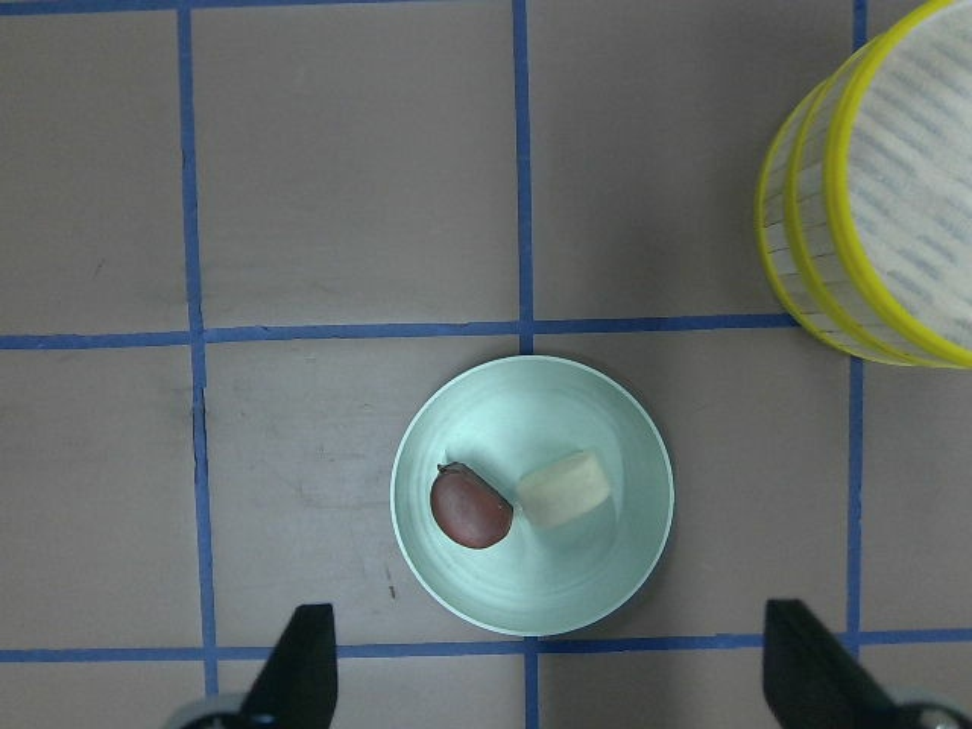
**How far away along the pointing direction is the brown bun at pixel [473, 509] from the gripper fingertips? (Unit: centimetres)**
31.3 cm

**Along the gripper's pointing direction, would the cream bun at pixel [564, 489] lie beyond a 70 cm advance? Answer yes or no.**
No

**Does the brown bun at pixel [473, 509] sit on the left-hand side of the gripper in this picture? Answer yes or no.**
Yes

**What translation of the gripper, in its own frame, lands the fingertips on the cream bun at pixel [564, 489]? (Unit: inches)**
Right 1.5 in, down 2.4 in, forward 12.4 in

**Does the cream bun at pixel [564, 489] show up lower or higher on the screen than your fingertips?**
Higher

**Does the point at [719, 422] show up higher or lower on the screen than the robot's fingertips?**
Higher

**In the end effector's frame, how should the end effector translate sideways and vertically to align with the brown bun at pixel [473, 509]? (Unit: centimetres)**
Left 2.4 cm, down 7.3 cm

